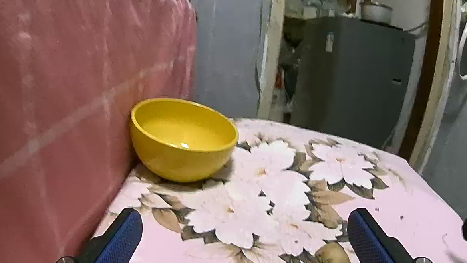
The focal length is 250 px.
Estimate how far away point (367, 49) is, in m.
1.004
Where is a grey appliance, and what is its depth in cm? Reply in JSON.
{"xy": [355, 66], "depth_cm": 103.6}
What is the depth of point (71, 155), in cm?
15.8
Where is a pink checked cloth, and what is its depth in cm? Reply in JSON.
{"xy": [43, 41], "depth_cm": 10.1}
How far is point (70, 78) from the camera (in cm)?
14.0
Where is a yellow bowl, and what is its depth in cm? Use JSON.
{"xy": [170, 153], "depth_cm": 24.3}
